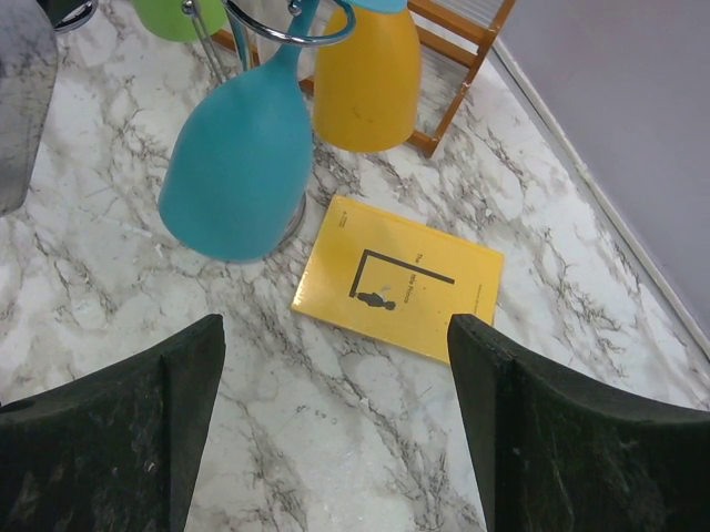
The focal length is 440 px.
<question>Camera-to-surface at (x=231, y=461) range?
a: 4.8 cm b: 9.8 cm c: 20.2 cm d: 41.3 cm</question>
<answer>d</answer>
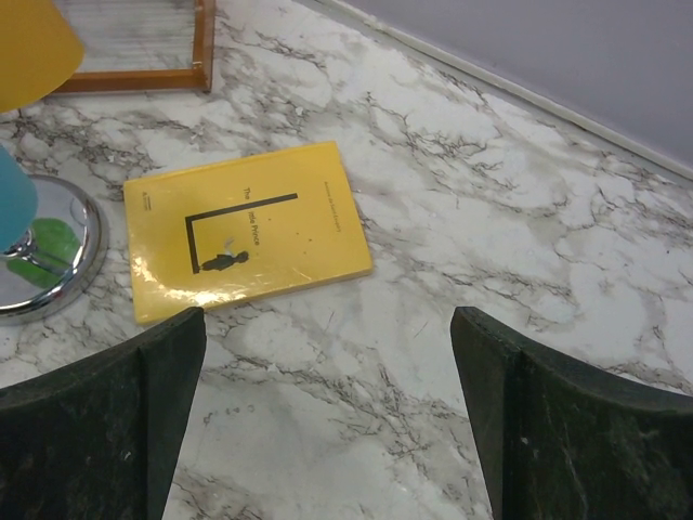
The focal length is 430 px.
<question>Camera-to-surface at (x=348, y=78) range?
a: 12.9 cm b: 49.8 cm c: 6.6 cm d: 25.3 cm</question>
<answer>b</answer>
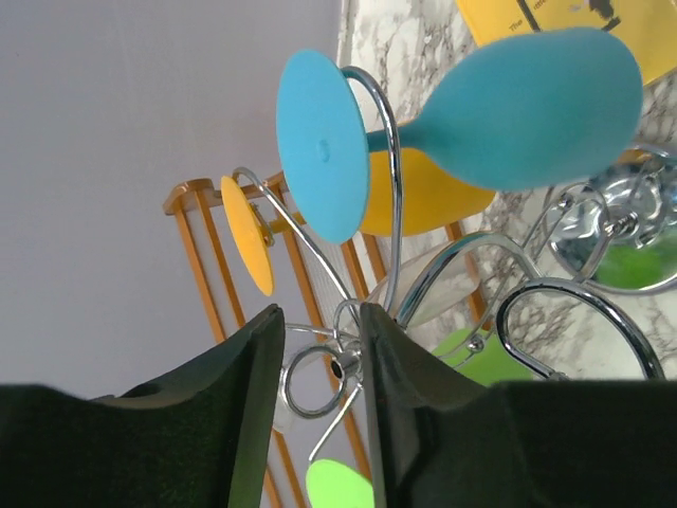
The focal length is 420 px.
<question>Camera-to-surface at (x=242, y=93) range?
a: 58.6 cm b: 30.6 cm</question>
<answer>a</answer>
